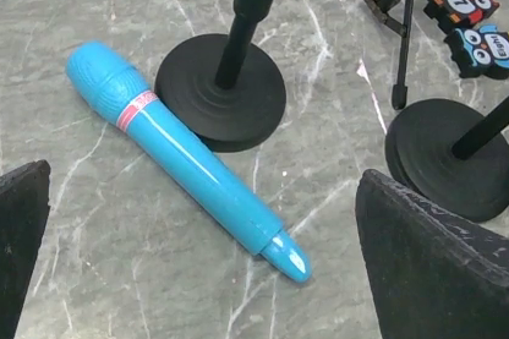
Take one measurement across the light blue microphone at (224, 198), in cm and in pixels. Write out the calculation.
True size ≈ 23.5 cm
Edges: (76, 50), (306, 280)
Size in the image = √((306 − 76)² + (280 − 50)²) = 325 px
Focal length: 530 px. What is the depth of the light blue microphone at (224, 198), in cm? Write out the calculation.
Distance from the camera = focal length × true size / size in the image = 530 × 23.5 / 325 = 38.3 cm
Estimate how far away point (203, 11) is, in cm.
49.1
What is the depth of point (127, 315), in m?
0.349
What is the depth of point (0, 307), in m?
0.118
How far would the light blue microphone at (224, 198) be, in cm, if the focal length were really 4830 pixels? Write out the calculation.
Distance from the camera = focal length × true size / size in the image = 4830 × 23.5 / 325 = 349.2 cm
